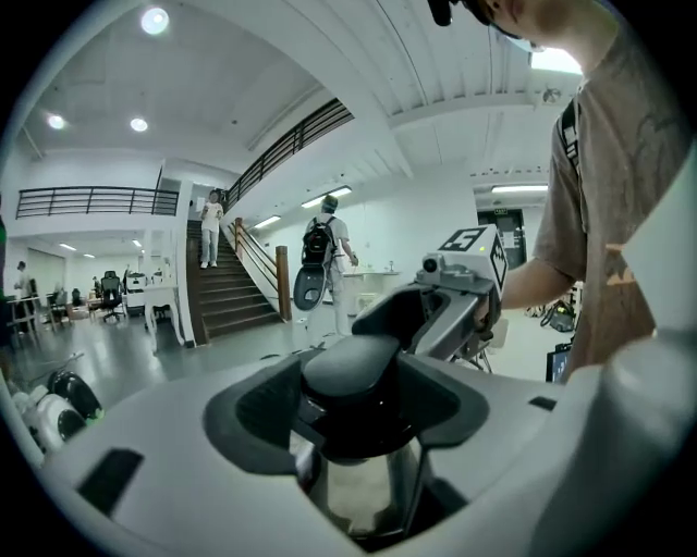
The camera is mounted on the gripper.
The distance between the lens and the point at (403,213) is 270 centimetres.
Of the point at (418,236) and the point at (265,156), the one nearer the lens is the point at (418,236).
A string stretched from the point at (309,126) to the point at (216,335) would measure 367 centimetres.
